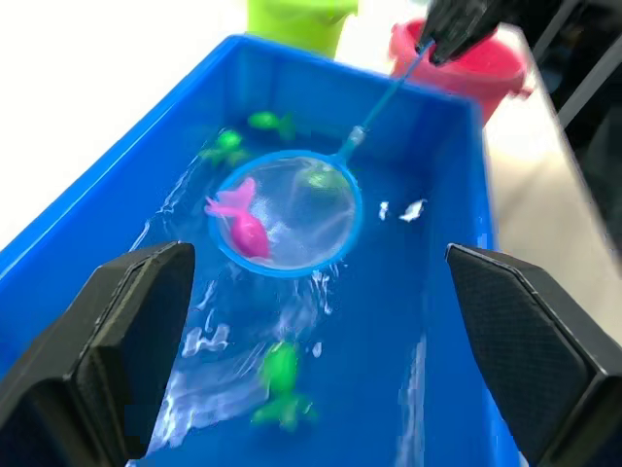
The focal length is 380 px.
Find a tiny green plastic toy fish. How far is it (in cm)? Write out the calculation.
Location: (286, 406)
Edge pixels: (282, 427), (296, 351)
Size in the image = √((296 - 282)² + (427 - 351)²) = 77 px
Real size ≈ 3.3 cm
Depth = focal length · real size / size in the image = 380 · 3.3 / 77 = 16.3 cm
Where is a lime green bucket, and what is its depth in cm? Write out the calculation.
Location: (309, 24)
Edge pixels: (248, 29), (341, 29)
Size in the image = 341 - 248 = 93 px
Real size ≈ 7.6 cm
Depth = focal length · real size / size in the image = 380 · 7.6 / 93 = 31.1 cm
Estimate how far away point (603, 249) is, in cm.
31.1
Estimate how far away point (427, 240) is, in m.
0.255
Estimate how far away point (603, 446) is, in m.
0.058
